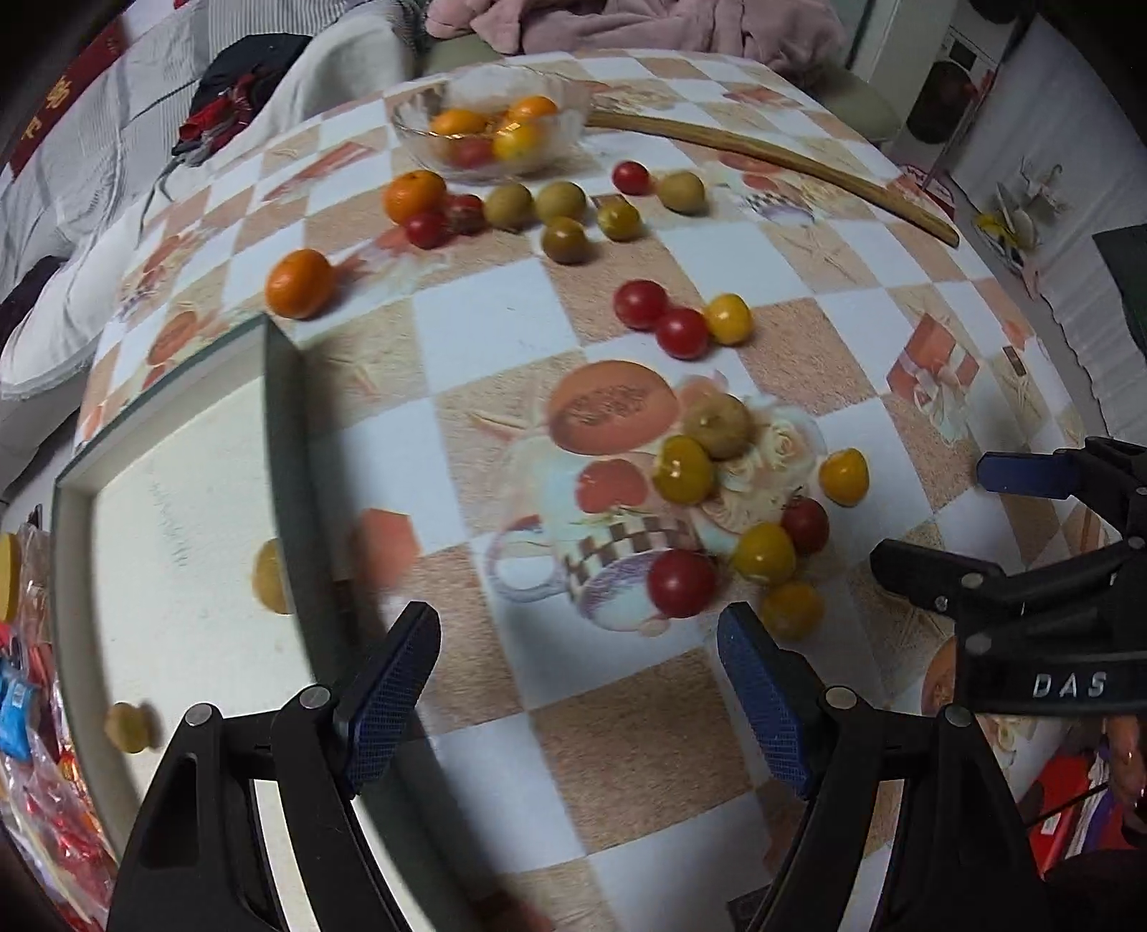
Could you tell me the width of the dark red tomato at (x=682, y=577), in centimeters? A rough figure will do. Approximately 2 centimeters.
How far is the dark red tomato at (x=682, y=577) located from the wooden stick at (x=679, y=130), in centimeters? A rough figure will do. Approximately 31 centimeters.
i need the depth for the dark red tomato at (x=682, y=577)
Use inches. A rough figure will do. Approximately 5 inches.
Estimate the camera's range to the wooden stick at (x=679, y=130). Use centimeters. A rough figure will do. Approximately 24 centimeters.
